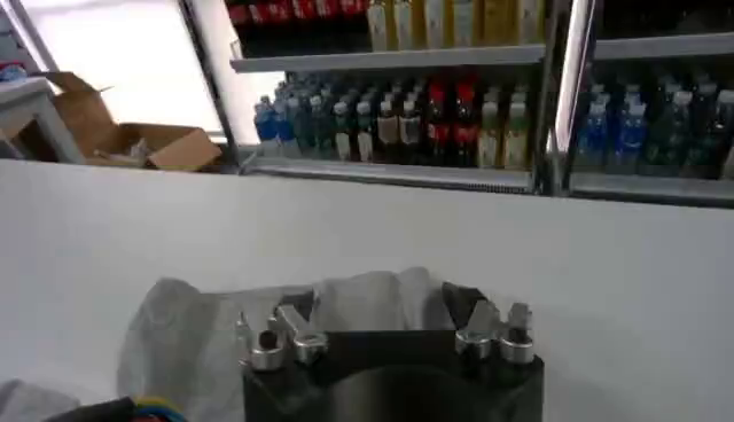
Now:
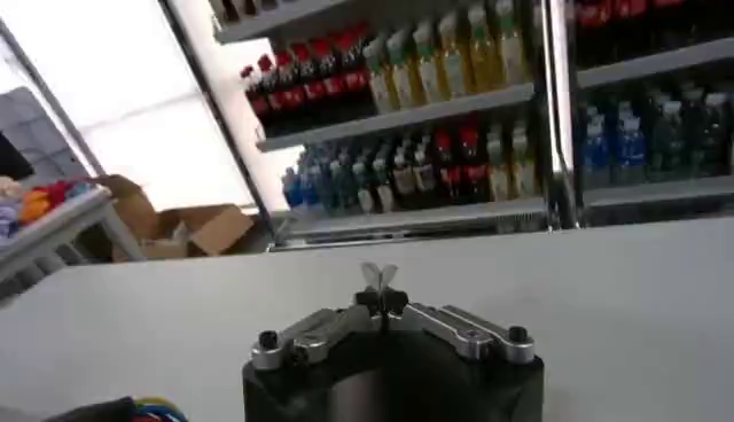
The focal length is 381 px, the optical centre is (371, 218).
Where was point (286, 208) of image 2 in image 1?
[256, 141]
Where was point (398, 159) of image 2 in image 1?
[385, 106]
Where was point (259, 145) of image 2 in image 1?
[234, 63]
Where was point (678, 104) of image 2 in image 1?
[689, 96]
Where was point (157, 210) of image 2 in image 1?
[115, 121]
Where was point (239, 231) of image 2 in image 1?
[203, 158]
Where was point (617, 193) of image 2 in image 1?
[605, 180]
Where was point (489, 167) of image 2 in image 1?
[480, 131]
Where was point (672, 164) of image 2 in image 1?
[667, 159]
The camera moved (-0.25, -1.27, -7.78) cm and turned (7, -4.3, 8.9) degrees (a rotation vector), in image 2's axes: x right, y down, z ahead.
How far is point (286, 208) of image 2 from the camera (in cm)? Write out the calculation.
Match in image 1: (256, 141)
Lens distortion: small
With the camera's turn undone = (256, 141) rotated by (-7, 4.3, -8.9) degrees = (281, 205)
Shift in x = 281 - 286 = -5 px, too small to triangulate
Estimated depth ≈ 230.0 cm
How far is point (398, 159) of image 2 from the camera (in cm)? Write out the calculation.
Match in image 1: (385, 106)
Lens distortion: small
With the camera's turn undone = (385, 106) rotated by (-7, 4.3, -8.9) degrees = (399, 152)
Shift in y = 152 - 159 = -7 px, too small to triangulate
Estimated depth ≈ 119.9 cm
